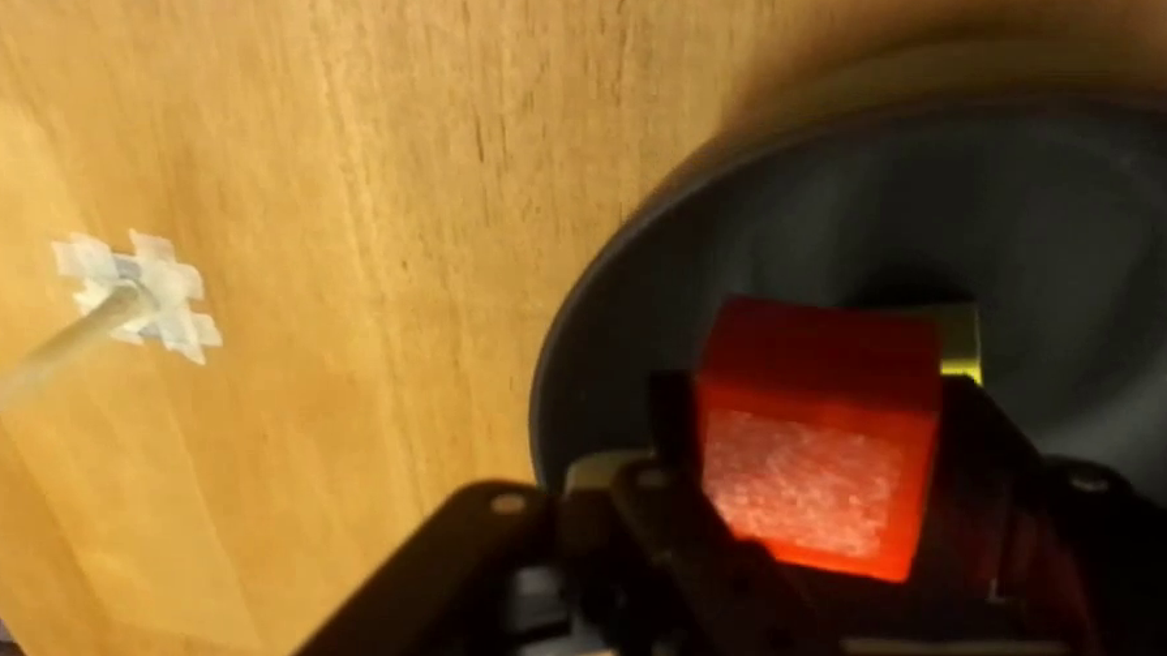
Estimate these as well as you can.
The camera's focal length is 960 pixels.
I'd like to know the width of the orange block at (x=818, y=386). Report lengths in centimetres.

About 3.5 centimetres, judging by the image.

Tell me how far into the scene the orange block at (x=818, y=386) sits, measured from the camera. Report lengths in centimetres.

I'd estimate 14.3 centimetres.

